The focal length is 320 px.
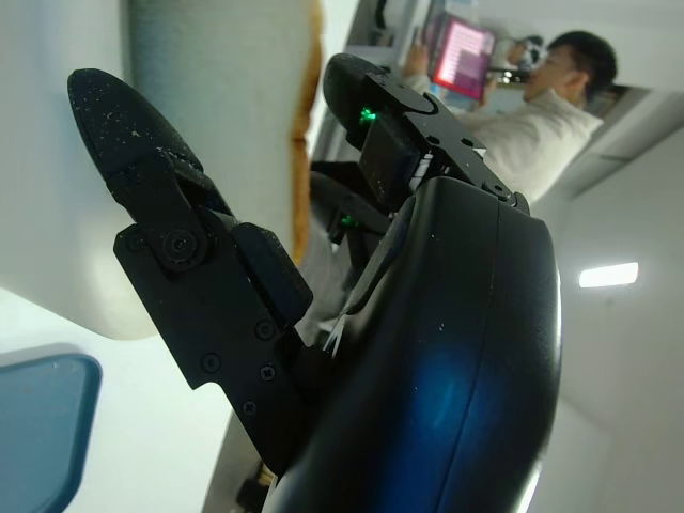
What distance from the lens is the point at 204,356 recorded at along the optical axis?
0.224 feet

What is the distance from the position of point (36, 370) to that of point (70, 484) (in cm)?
13.5

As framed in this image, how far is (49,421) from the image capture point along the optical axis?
10.19 inches

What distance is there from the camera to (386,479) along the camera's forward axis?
0.161 feet

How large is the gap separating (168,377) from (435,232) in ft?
1.36

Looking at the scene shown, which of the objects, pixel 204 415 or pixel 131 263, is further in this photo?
pixel 204 415

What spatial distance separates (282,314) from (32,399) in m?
0.30

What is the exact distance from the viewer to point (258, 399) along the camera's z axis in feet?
0.22

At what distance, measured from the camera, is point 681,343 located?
2261 mm

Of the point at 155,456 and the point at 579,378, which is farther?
the point at 579,378

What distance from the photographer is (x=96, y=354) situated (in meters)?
0.29

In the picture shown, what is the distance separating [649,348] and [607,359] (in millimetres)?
338

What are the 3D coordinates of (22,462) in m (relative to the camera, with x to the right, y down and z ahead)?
(-0.246, 0.169, 0.245)

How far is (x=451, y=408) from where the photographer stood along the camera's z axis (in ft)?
0.17

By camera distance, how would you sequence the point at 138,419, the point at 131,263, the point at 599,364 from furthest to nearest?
1. the point at 599,364
2. the point at 138,419
3. the point at 131,263

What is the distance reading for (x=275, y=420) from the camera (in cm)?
6.6

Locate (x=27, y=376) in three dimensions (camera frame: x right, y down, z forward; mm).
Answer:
(-227, 94, 235)

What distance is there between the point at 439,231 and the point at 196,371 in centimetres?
5.9

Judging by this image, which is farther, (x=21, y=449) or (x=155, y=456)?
(x=155, y=456)

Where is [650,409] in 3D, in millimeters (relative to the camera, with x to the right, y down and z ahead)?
(2396, 1189, 2313)

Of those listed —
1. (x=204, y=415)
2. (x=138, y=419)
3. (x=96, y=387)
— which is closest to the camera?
(x=96, y=387)

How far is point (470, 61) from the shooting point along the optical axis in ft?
4.68

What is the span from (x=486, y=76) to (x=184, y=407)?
5.583 feet
